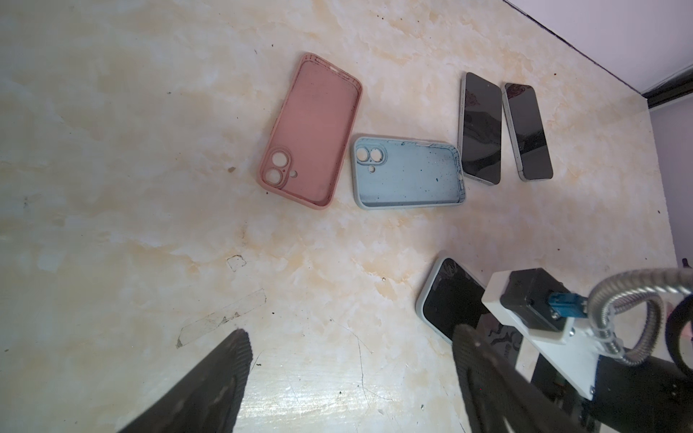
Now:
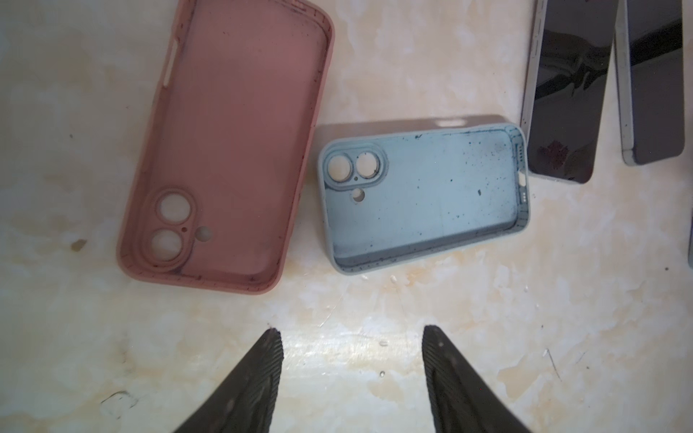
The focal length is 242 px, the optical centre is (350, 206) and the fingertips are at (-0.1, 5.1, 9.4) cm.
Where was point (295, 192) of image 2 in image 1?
[340, 162]
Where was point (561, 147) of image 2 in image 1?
[480, 163]
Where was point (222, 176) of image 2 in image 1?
[304, 147]
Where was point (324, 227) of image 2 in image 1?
[355, 182]
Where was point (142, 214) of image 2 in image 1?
[265, 159]
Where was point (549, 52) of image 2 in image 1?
[468, 115]
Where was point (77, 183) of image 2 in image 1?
[235, 139]
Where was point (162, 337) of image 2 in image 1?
[264, 228]
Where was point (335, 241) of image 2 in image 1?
[359, 191]
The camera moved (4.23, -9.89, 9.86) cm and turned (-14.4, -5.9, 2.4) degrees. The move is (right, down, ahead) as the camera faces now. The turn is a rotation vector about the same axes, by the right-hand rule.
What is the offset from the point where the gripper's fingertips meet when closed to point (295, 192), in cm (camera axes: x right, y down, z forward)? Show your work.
Same point in image 1: (340, 162)
Lens distortion: small
With the camera's turn undone = (340, 162) rotated by (14.4, 5.9, -2.4) degrees = (362, 95)
Shift in y = 95 − 192 = -97 px
Pixels from centre = 95 − 206 = -111 px
Depth = (focal length × move down − pixels from centre × move ahead) / shift = (242 × (-9.89) − (-111) × 9.86) / (-97) = (-2393.38 − (-1094.46)) / (-97) = -1298.92 / (-97) = 13.4 cm
Right of the camera = (x − centre x) × depth / focal length = (295 − 350) × 13.4 / 242 = -3.0 cm
Down from the camera = (y − centre y) × depth / focal length = (192 − 206) × 13.4 / 242 = -0.8 cm
Offset = (right, down, depth) − fingertips = (-3.0, -0.8, 13.4) − (-0.1, 5.1, 9.4) = (-2.9, -5.9, 4.0) cm
Between the fingers? no
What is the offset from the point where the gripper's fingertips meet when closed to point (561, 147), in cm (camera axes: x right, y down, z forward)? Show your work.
Same point in image 1: (480, 163)
Lens distortion: small
With the camera's turn undone = (480, 163) rotated by (14.4, 5.9, -2.4) degrees = (524, 83)
Shift in y = 83 − 147 = -64 px
Pixels from centre = 83 − 206 = -123 px
Depth = (focal length × move down − pixels from centre × move ahead) / shift = (242 × (-9.89) − (-123) × 9.86) / (-64) = (-2393.38 − (-1212.78)) / (-64) = -1180.6 / (-64) = 18.4 cm
Right of the camera ≈ 16.1 cm
Down from the camera ≈ -4.2 cm
Offset = (right, down, depth) − fingertips = (16.1, -4.2, 18.4) − (-0.1, 5.1, 9.4) = (16.2, -9.3, 9.0) cm
Between the fingers? no
